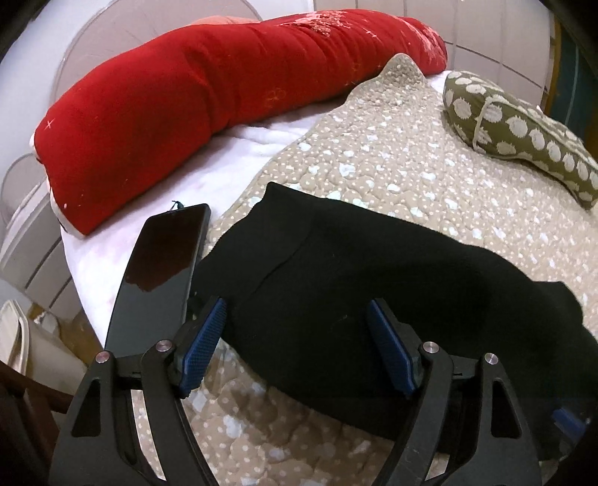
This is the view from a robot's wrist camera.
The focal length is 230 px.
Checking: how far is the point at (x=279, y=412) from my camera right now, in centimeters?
9.9 centimeters
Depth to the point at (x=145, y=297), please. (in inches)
5.4 inches
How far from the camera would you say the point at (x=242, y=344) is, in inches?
4.5 inches
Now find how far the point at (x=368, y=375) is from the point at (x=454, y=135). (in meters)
0.383 meters
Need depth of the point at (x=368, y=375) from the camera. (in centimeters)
9.5 centimeters
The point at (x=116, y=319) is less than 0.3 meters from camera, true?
yes
